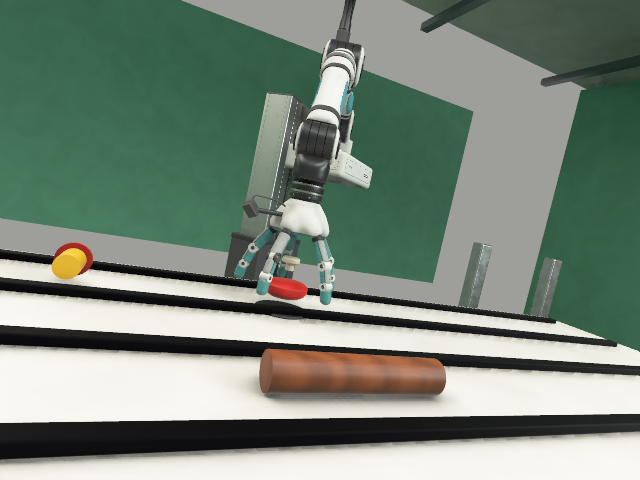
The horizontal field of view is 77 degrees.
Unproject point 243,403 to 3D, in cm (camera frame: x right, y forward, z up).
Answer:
(-7.3, 38.7, -15.7)

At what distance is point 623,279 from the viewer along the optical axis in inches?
194.03

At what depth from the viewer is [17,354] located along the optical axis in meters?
0.39

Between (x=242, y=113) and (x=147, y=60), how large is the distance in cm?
152.4

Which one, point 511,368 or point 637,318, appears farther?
point 637,318

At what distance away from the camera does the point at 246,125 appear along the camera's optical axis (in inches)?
258.02

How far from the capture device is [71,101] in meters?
5.62

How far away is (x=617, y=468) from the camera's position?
16.38 inches

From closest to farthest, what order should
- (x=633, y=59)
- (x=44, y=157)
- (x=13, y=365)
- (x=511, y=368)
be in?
(x=13, y=365) < (x=511, y=368) < (x=633, y=59) < (x=44, y=157)

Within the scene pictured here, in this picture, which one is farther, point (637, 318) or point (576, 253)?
point (576, 253)

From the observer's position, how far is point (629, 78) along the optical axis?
17.350ft

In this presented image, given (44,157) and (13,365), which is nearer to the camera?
(13,365)

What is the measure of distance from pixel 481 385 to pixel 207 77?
6571 mm

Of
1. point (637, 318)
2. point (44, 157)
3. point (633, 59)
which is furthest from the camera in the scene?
point (44, 157)

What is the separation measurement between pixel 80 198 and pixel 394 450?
6.57m

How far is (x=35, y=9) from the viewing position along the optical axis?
5318 millimetres

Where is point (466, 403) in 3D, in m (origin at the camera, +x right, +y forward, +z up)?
(0.181, 0.499, -0.202)

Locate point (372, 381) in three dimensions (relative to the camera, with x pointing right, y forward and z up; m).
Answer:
(0.058, 0.444, -0.156)

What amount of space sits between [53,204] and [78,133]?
3.504ft

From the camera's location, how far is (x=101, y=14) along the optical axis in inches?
220.28

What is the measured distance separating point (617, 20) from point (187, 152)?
5.61m

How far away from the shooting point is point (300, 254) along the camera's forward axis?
725.2cm

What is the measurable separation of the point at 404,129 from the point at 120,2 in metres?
4.99
